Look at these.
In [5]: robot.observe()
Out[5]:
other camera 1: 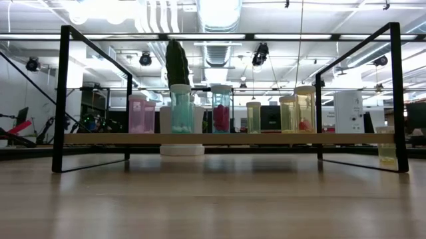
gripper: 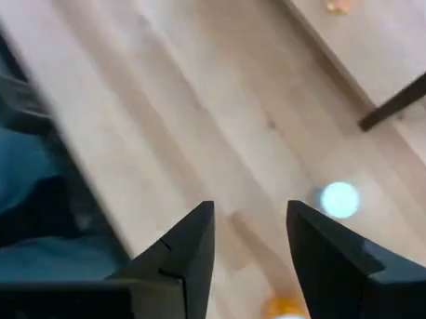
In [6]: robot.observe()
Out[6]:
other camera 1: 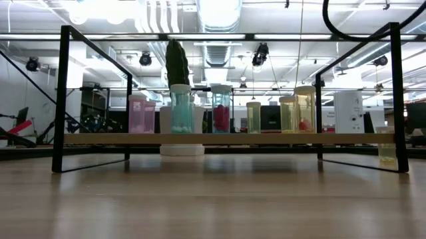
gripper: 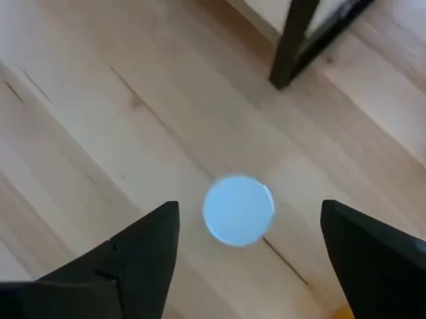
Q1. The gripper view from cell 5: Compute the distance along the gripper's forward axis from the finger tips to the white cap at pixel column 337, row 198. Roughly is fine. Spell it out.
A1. ten centimetres

